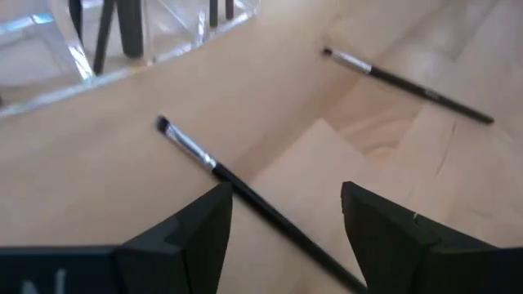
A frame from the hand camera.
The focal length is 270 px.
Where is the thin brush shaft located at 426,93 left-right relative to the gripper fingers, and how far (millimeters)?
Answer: 112 mm to the right
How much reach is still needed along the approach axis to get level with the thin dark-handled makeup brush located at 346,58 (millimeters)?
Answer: 113 mm
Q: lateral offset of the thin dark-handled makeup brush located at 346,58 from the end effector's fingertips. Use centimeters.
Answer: 5.1 cm to the right
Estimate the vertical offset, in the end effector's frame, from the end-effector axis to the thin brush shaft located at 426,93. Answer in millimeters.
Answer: 27 mm up
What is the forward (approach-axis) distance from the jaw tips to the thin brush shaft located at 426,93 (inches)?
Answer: 4.1 in
